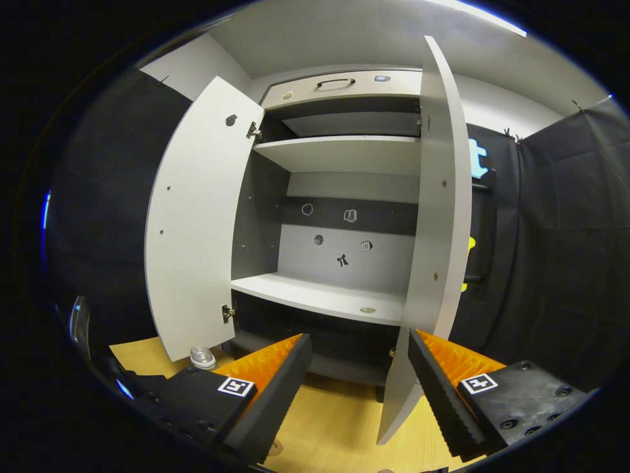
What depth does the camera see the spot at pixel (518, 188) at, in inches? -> About 29.3 inches.
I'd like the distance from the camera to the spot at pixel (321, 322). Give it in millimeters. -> About 784 millimeters.
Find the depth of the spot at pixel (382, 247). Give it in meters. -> About 0.643 meters.
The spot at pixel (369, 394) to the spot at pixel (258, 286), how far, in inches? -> About 20.3 inches.
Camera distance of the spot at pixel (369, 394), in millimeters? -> About 467 millimeters.
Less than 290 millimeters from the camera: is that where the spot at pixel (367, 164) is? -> No.
